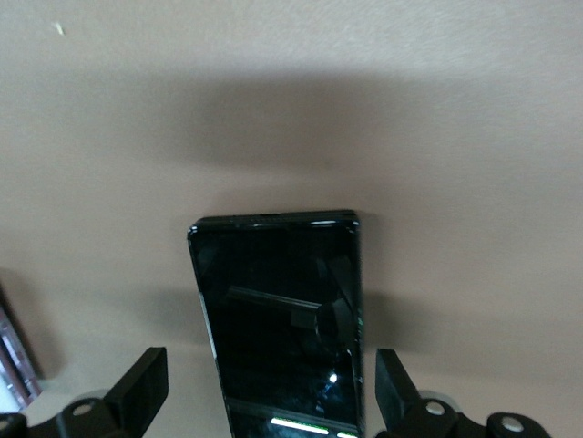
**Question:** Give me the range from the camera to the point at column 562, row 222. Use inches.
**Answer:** 5.3

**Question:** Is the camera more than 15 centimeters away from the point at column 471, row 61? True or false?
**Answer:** False

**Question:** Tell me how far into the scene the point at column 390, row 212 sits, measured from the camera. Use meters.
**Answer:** 0.141

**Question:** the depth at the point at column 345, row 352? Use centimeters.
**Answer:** 15.4

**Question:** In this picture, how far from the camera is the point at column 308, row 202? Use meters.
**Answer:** 0.143

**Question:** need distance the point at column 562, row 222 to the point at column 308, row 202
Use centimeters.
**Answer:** 9.9

